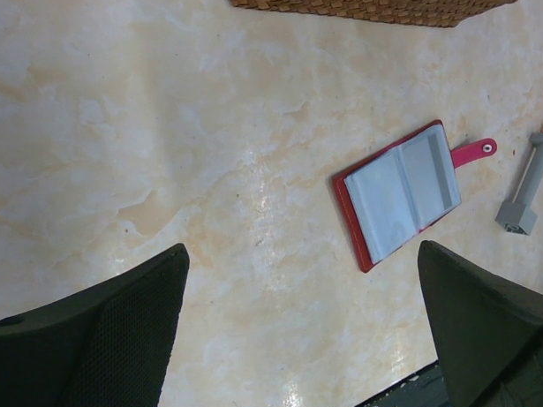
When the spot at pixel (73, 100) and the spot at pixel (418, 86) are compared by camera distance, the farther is the spot at pixel (418, 86).
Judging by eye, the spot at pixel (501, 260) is 48.0 centimeters from the camera.
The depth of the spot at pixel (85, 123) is 26.4 centimeters.
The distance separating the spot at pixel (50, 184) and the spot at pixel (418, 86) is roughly 34.1 centimeters.
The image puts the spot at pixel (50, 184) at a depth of 26.0 centimeters.
